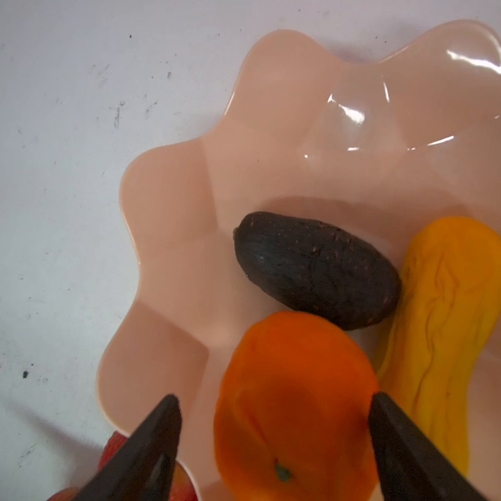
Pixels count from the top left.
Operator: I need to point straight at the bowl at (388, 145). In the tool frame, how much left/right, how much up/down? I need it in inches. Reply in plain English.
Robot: It's 2.8 in right and 2.5 in up in the gripper's frame.
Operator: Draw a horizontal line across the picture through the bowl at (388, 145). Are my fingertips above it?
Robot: No.
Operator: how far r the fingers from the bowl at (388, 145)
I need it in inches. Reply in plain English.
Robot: Looks like 6.0 in.
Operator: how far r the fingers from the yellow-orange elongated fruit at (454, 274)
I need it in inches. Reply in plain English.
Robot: Looks like 3.9 in.
